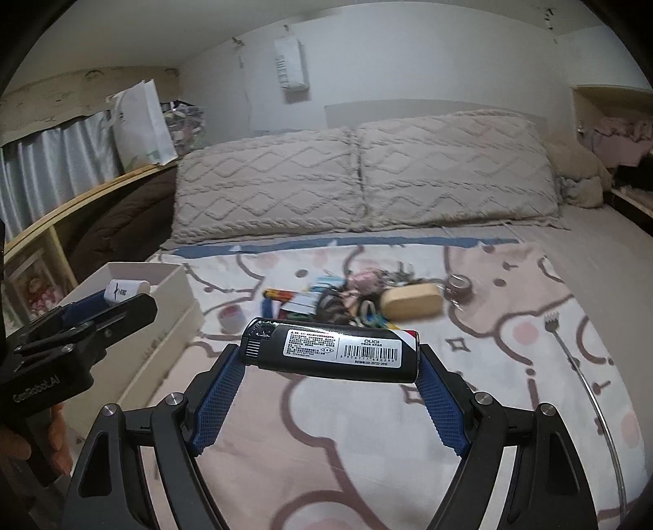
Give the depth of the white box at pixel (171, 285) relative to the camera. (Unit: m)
approximately 0.327 metres

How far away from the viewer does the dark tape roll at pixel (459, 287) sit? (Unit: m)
approximately 0.336 metres

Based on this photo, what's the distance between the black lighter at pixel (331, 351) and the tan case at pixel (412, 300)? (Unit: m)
approximately 0.241 metres

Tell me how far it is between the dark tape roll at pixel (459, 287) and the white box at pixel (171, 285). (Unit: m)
approximately 0.428 metres

